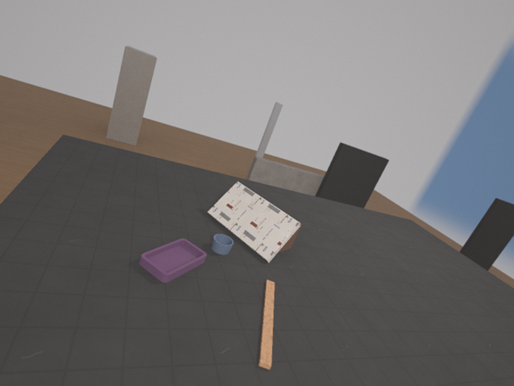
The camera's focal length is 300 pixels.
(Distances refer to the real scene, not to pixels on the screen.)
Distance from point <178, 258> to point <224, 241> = 9.9 cm
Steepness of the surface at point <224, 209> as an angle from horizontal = 50 degrees
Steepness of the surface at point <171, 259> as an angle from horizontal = 0 degrees
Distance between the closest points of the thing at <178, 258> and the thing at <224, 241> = 3.2 cm
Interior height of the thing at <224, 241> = 1.4 cm
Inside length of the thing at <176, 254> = 7.7 cm
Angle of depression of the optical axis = 18 degrees
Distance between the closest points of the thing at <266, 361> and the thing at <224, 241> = 7.7 cm
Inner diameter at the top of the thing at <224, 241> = 2.9 cm
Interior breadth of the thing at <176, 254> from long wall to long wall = 4.2 cm
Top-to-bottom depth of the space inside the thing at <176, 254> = 0.8 cm
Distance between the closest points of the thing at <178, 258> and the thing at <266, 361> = 9.6 cm
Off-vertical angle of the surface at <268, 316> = 90 degrees
